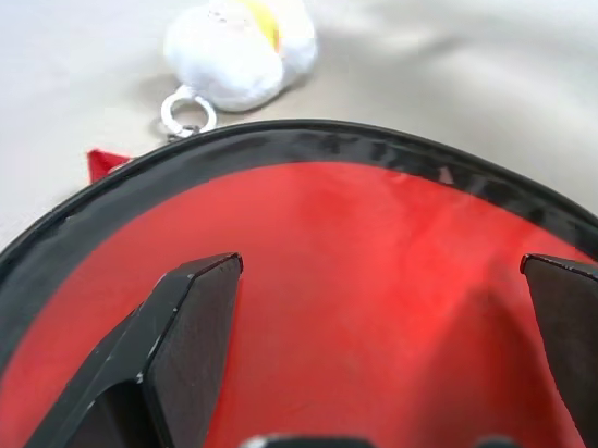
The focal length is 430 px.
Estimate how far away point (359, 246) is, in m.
0.12
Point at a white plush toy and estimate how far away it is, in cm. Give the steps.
Location: (238, 49)
Edge pixels: (204, 5), (255, 106)
Size in the image = √((255 − 204)² + (106 − 5)²) = 113 px
Physical size ≈ 5.1 cm
Distance = focal length × physical size ÷ size in the image = 430 × 5.1 ÷ 113 = 19.4 cm
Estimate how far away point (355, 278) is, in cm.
11.7
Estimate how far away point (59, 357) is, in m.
0.10
